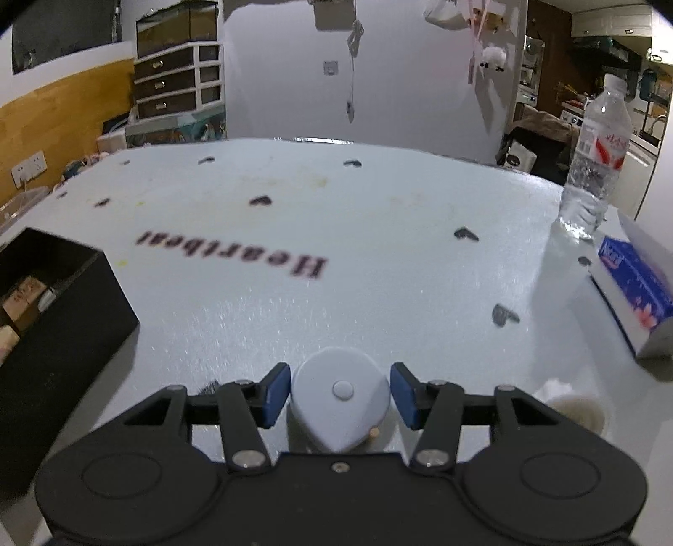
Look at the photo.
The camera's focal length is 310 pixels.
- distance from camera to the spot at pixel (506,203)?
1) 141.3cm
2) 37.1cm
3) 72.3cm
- 2) 37.1cm
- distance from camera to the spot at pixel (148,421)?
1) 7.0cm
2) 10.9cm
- 1) 7.0cm
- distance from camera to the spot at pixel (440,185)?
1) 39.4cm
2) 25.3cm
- 1) 39.4cm
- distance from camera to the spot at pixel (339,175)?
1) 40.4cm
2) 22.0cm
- 1) 40.4cm
